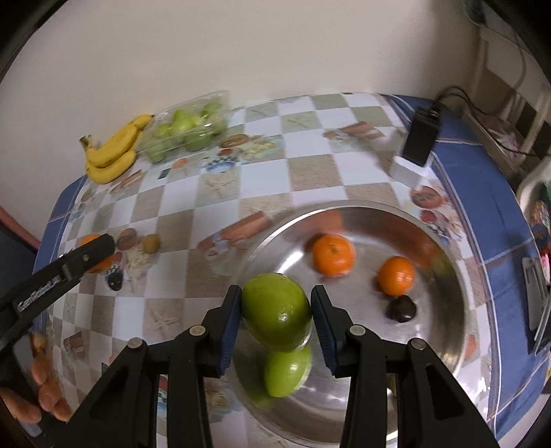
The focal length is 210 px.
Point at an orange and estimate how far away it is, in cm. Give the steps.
Pixel: (333, 252)
Opposite edges: (313, 255), (355, 255)
Apparent size = 355 − 313 = 42 px
Real size ≈ 3.9 cm
Distance from the camera = focal length × real size ÷ apparent size = 210 × 3.9 ÷ 42 = 19.5 cm
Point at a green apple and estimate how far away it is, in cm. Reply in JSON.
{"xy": [276, 313], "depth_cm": 10.6}
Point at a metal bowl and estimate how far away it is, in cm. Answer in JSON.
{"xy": [309, 417], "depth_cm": 13.7}
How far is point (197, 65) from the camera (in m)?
0.29
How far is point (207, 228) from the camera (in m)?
0.26
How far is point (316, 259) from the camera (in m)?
0.19
